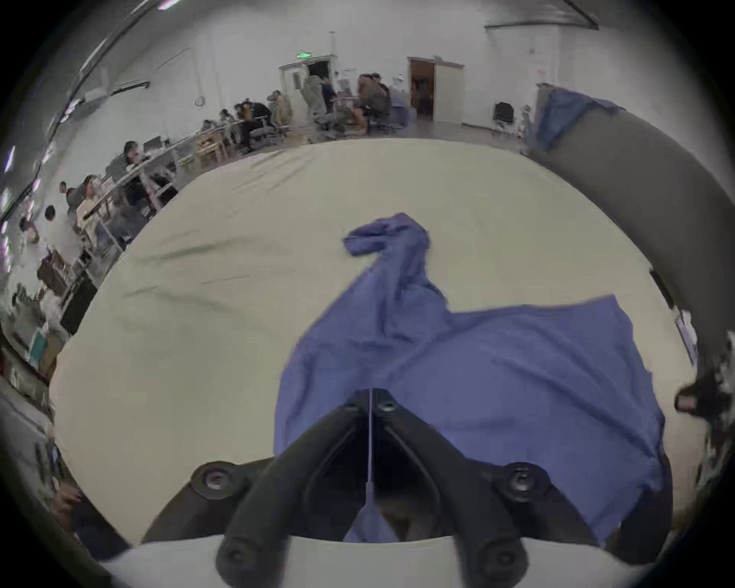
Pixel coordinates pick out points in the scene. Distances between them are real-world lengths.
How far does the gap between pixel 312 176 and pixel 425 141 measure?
68.5cm

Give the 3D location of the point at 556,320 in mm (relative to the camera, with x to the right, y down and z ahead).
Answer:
(267, 37, 232)

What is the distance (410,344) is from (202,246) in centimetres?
46.2

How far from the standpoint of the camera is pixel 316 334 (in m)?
0.241

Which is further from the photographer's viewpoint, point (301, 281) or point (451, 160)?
point (451, 160)

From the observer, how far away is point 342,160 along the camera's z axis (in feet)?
2.190

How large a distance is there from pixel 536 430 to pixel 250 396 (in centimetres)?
30.1

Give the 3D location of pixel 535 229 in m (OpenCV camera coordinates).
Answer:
(0.374, -0.145, 0.381)

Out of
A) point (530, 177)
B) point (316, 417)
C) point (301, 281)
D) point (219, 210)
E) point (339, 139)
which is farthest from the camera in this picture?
point (339, 139)

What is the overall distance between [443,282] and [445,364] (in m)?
0.121

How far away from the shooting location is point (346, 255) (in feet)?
1.083

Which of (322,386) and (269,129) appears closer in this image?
(322,386)

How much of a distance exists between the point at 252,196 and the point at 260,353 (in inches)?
19.45

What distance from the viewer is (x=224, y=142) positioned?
3.286 meters

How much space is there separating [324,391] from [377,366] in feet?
0.193

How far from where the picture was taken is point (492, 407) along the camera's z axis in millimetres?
173

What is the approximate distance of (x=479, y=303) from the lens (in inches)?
10.34

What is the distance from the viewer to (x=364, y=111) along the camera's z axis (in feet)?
9.590

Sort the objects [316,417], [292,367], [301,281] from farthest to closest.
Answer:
[301,281] > [292,367] > [316,417]

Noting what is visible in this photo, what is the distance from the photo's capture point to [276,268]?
319 millimetres

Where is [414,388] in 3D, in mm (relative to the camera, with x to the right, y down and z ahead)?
(45, 91, 197)

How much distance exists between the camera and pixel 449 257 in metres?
0.321
